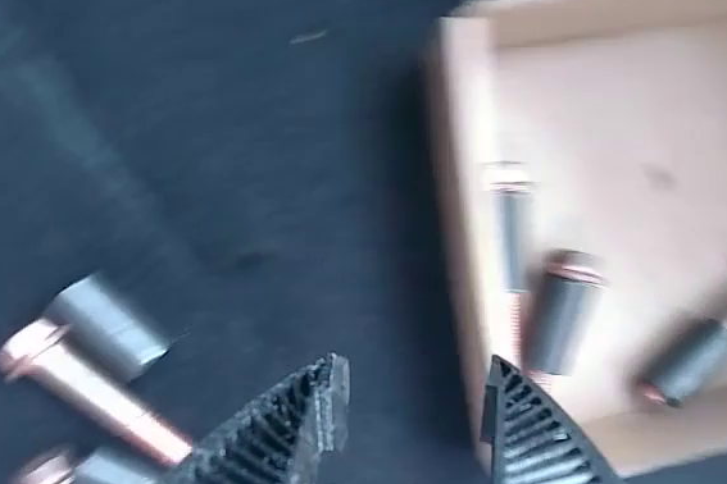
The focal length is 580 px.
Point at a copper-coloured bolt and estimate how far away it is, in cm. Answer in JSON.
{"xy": [36, 354], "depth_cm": 19.4}
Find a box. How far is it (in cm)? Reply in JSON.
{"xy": [637, 97], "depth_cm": 22.7}
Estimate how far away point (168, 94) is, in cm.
19.9
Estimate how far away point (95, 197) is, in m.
0.198
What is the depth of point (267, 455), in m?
0.100
